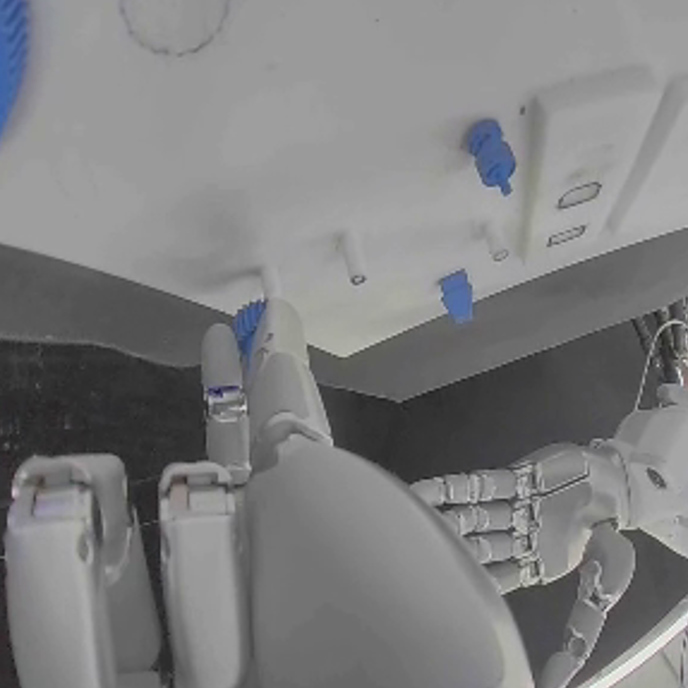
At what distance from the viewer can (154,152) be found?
0.088 meters

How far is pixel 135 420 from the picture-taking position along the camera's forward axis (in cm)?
54.9

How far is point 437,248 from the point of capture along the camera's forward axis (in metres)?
0.189

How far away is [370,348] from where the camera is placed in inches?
13.19

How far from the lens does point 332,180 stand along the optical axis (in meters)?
0.125

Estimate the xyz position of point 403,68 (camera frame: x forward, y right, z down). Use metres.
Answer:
(0.089, 0.018, -0.068)

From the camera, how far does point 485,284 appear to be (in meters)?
0.249

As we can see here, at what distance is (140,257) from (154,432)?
564 mm

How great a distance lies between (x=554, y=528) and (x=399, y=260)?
20.6cm

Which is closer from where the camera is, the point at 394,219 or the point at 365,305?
the point at 394,219

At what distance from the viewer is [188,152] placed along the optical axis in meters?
0.093

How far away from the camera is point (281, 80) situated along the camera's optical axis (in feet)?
0.275

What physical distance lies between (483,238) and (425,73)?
11.5 centimetres

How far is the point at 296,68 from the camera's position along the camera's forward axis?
82 mm

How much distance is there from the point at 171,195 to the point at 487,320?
0.318 m

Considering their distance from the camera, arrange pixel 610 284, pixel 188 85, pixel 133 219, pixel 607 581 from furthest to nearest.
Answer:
pixel 610 284, pixel 607 581, pixel 133 219, pixel 188 85

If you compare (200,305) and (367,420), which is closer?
(200,305)

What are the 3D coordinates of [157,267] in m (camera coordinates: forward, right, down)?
(0.135, -0.085, -0.031)

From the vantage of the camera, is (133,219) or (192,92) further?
(133,219)

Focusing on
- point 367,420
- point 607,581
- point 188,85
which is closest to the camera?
point 188,85

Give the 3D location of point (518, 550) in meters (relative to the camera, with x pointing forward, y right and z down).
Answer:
(0.214, 0.143, 0.126)

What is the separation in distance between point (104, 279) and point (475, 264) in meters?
0.220

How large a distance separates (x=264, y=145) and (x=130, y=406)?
0.606m
